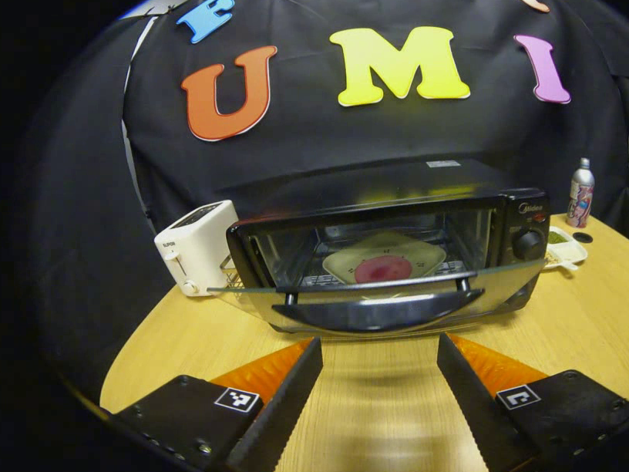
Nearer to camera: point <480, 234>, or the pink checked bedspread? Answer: This photo doesn't show any pink checked bedspread.
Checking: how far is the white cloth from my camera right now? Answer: No white cloth in view, so I can't say.
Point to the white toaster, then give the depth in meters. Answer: <197, 246>, 0.419 m
